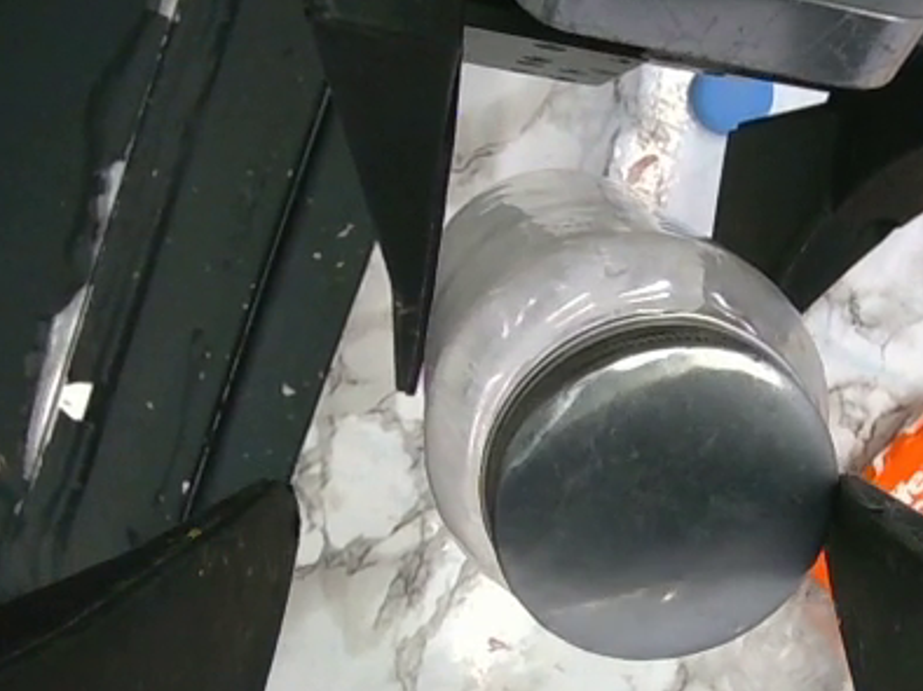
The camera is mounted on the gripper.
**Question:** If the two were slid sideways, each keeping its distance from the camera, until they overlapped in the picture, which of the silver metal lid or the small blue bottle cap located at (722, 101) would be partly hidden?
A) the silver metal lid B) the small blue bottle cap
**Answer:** B

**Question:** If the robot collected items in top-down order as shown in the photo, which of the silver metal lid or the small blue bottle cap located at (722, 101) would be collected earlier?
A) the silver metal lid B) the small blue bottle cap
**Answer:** B

